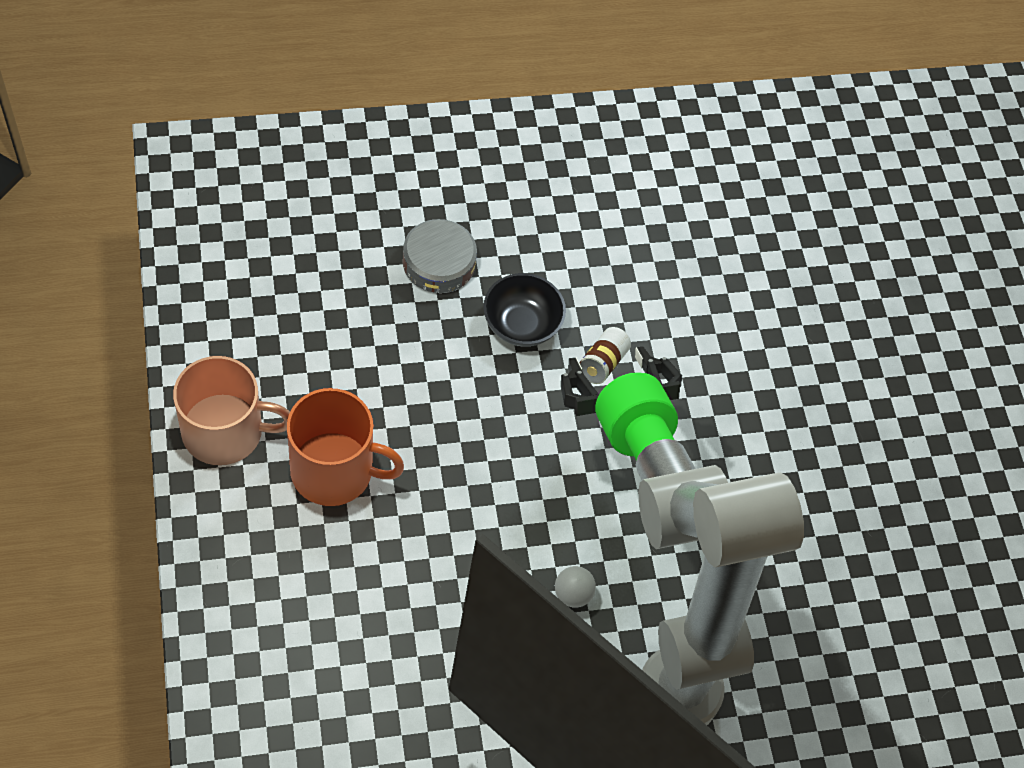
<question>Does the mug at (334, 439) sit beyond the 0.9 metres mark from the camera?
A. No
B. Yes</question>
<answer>B.</answer>
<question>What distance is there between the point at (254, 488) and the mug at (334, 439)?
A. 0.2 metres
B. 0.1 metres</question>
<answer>B.</answer>
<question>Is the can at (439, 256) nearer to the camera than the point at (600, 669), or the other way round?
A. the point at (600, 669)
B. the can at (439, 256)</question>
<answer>A.</answer>
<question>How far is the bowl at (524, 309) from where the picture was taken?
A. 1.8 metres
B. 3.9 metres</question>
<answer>A.</answer>
